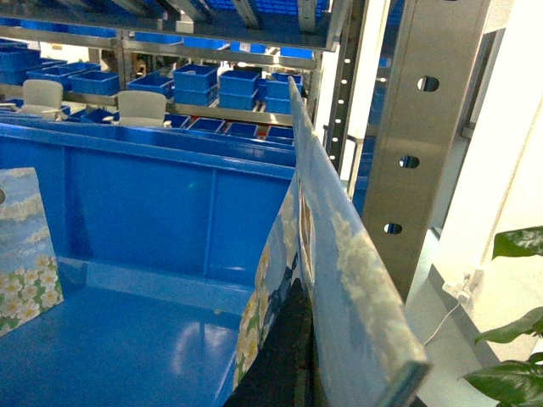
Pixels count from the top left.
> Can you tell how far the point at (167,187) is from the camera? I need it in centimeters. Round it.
roughly 41cm
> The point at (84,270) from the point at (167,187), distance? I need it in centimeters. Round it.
roughly 15cm
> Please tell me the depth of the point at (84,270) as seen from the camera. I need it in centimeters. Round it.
roughly 43cm
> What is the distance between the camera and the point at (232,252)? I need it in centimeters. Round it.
roughly 42cm
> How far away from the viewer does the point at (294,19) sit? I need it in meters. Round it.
roughly 0.88m
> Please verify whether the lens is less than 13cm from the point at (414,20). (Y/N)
N
